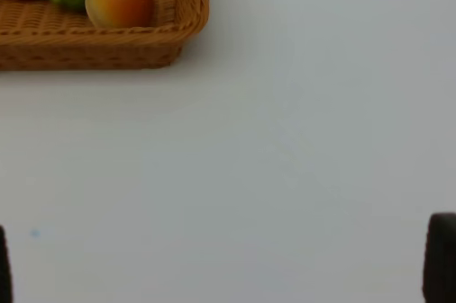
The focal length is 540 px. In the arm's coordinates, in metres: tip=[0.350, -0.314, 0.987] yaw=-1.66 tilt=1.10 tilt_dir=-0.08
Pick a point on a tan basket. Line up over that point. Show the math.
Tan basket: at (56, 43)
Where the gripper would land: below the image
Offset right in the image ≈ -0.136 m
Offset up in the image ≈ 0.309 m
Image right, in the arm's axes = (cos(yaw), sin(yaw)) = (cos(-1.66), sin(-1.66)) = (-0.089, -0.996)
Image up, in the arm's axes = (-sin(yaw), cos(yaw)) = (0.996, -0.089)
Move = offset right × image right + offset up × image up = -0.136 × (-0.089, -0.996) + 0.309 × (0.996, -0.089) = (0.320, 0.108) m
Target = tip + move = (0.350, -0.314) + (0.320, 0.108) = (0.670, -0.206) m
Length of the move = √(0.320² + 0.108²) = 0.338 m
Lined up to begin with (within 0.02 m)? 0.338 ≥ 0.02, so no
